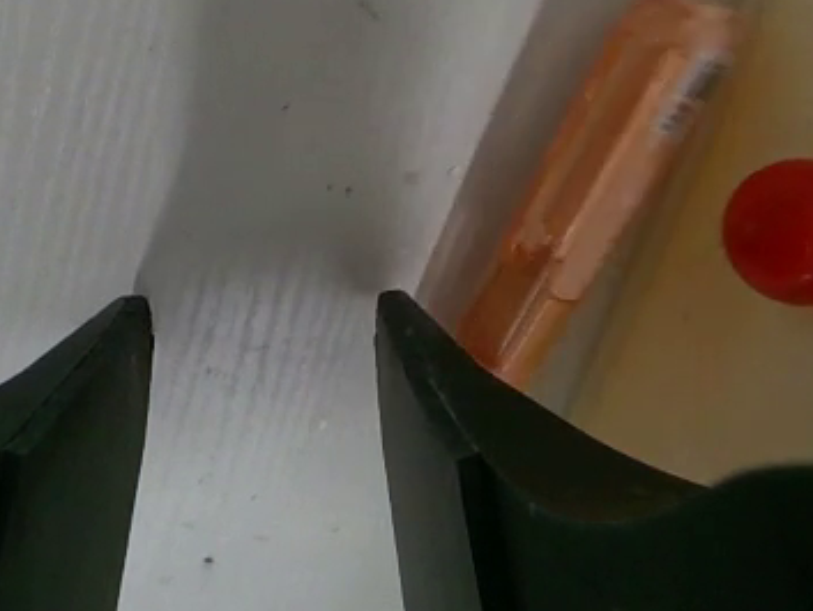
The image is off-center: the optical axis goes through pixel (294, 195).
Question: Give the round red drawer knob's location relative to the fingertip point as (x, y, z) in centimetres; axes follow the camera with x forward, y left, z up.
Answer: -3.4, -7.0, 1.5

Question: Compute the offset of the orange translucent tube from the fingertips (where they meet when closed) in the camera frame, x forward, y left, z up, in centimetres.
Answer: -1.9, -5.9, 3.9

